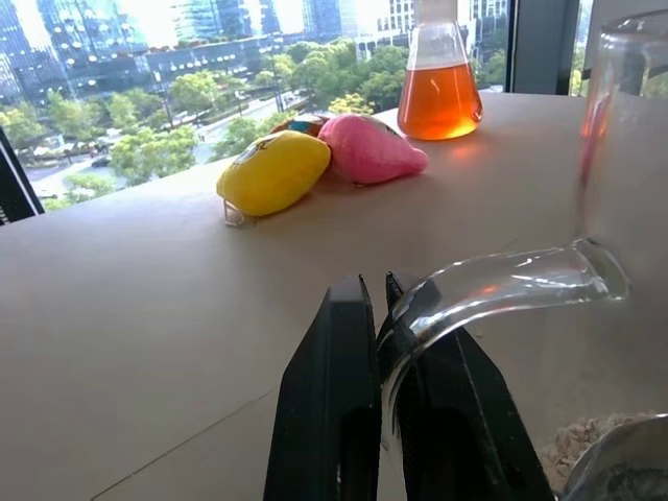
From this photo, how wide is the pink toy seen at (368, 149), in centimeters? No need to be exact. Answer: 6 centimeters.
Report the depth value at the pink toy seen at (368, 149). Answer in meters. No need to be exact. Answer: 0.36 meters.
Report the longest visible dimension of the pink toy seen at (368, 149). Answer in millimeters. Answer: 84 millimeters.
